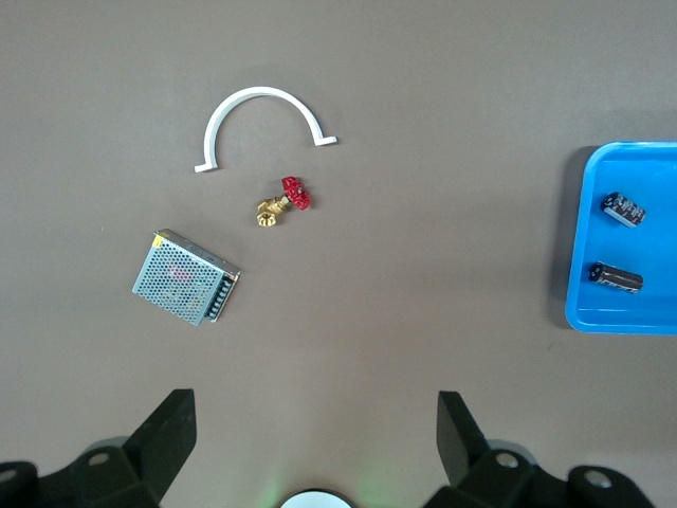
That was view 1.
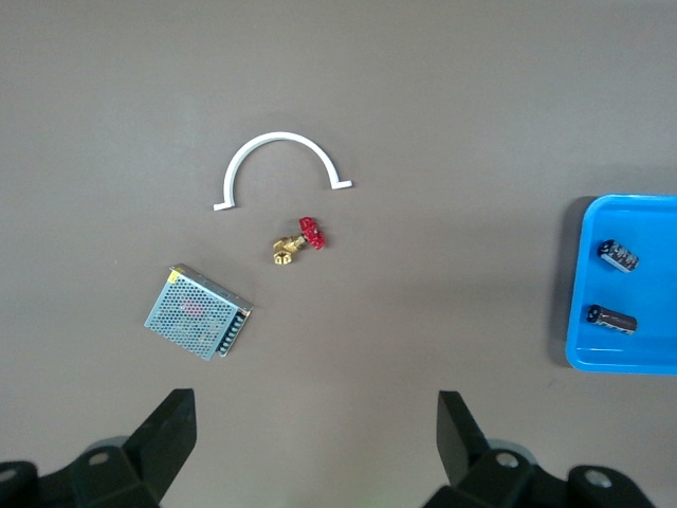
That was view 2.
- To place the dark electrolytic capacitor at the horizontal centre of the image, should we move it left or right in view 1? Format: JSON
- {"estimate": "left"}
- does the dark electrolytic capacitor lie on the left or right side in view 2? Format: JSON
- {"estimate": "right"}
